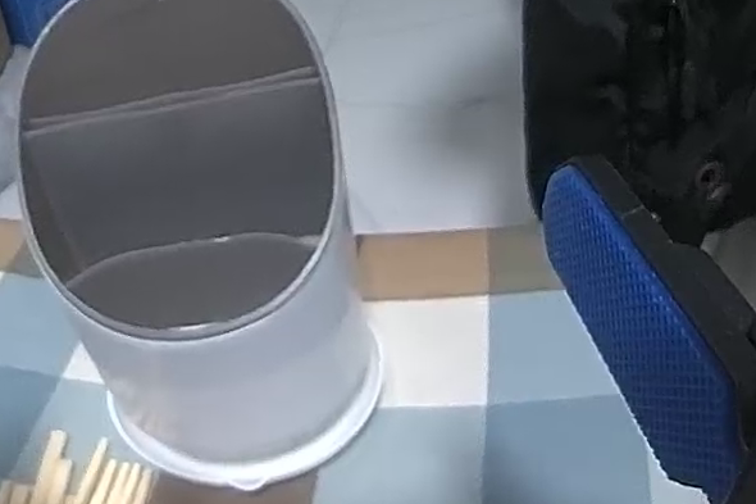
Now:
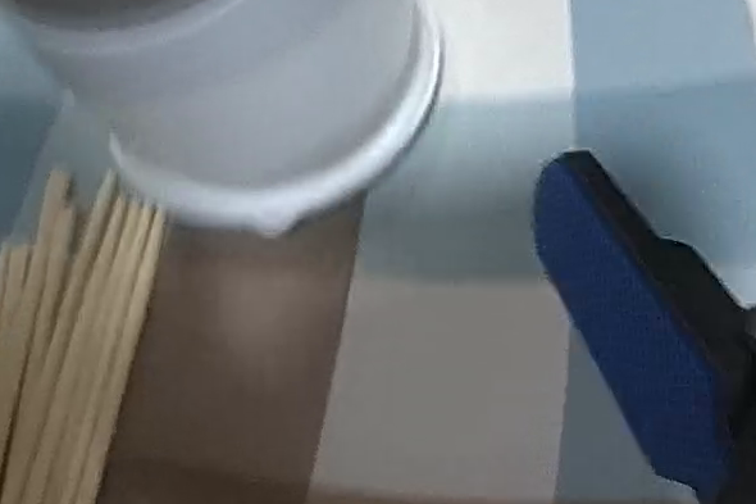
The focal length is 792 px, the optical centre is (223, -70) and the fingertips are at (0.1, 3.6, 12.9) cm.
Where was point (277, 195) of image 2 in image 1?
[249, 468]
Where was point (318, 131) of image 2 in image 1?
[289, 424]
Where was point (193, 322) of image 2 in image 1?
out of view
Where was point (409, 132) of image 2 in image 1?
[355, 428]
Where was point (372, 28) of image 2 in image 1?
[341, 357]
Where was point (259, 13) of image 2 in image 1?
[263, 340]
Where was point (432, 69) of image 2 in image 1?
[377, 383]
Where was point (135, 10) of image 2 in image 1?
[171, 326]
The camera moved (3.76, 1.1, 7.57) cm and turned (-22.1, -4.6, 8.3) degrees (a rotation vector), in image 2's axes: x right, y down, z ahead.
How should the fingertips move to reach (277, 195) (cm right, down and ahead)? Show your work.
Match in image 1: (249, 468)
Lens distortion: too large to triangulate
Depth by eye ≈ 21.6 cm
Right of the camera ≈ 1.5 cm
Down from the camera ≈ 7.5 cm
Offset = (right, down, depth) - fingertips = (1.5, 7.5, 21.6) - (0.1, 3.6, 12.9) = (1.4, 3.9, 8.7) cm
Between the fingers? no
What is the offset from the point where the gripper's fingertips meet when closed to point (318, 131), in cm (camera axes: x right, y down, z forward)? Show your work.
Match in image 1: (289, 424)
Lens distortion: too large to triangulate
Depth by eye ≈ 20.7 cm
Right of the camera ≈ 2.6 cm
Down from the camera ≈ 5.4 cm
Offset = (right, down, depth) - fingertips = (2.6, 5.4, 20.7) - (0.1, 3.6, 12.9) = (2.5, 1.8, 7.8) cm
Between the fingers? no
